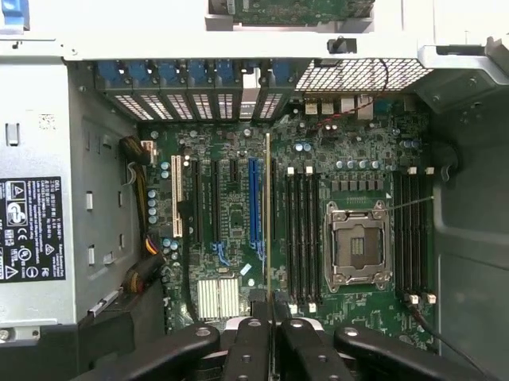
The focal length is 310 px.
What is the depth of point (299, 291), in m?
0.346
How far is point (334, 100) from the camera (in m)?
0.336
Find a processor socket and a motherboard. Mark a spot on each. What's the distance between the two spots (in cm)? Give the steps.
Processor socket: pixel (358, 234), depth ≈ 35.2 cm
Motherboard: pixel (335, 190), depth ≈ 35.2 cm
Gap in the image plane ≈ 5.6 cm
Depth gap = 35.2 - 35.2 = 0.0 cm
Total distance = √(gap in the image plane² + depth gap²) = √(5.6² + 0.0²) = 5.6 cm
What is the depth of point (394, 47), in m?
0.202
